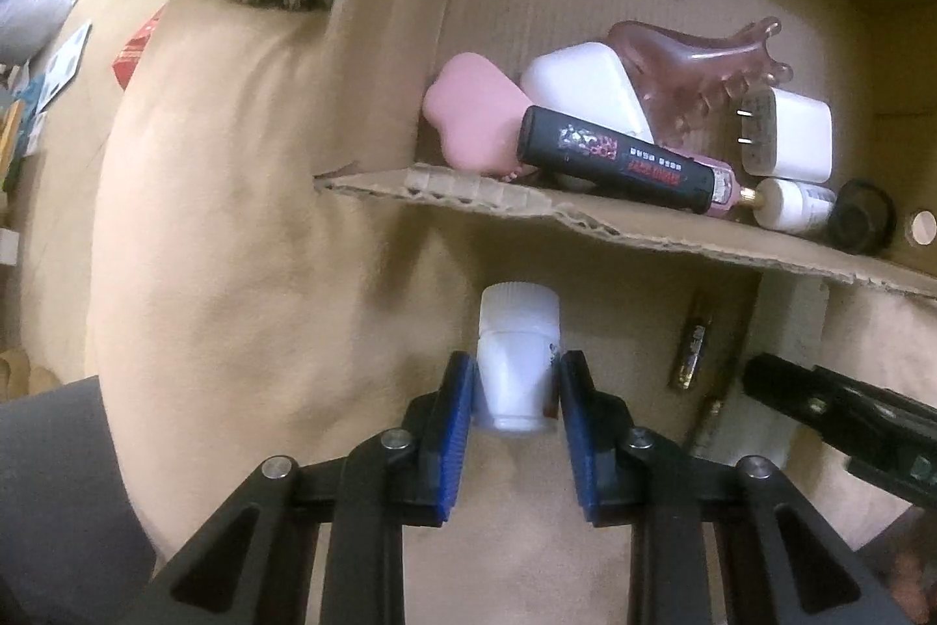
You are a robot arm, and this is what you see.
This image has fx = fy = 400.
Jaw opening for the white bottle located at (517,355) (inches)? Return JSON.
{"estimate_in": 0.9}
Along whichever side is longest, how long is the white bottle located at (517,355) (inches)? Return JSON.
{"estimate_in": 1.7}
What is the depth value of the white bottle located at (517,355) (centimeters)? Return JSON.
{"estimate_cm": 10.7}
